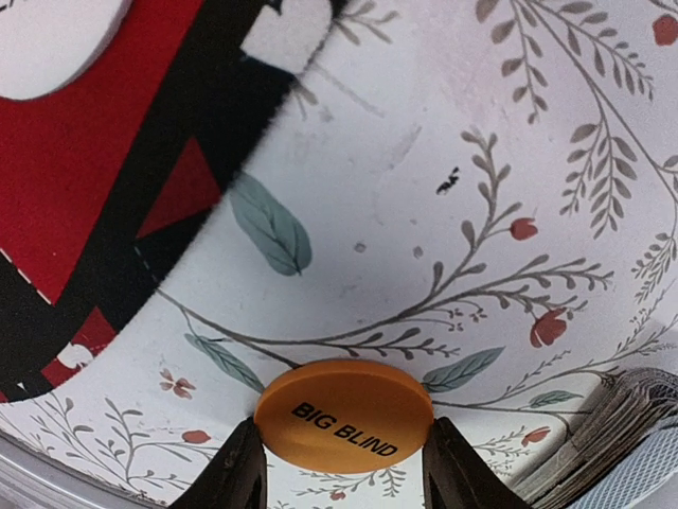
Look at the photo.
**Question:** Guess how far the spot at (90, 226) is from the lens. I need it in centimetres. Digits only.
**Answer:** 6.1

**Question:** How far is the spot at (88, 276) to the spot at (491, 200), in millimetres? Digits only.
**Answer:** 86

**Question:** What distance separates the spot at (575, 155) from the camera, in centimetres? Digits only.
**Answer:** 6.1

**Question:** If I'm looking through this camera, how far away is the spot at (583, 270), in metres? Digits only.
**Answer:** 0.074

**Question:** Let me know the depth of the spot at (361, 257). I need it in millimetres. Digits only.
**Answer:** 70

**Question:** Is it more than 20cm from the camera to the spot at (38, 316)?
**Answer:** no

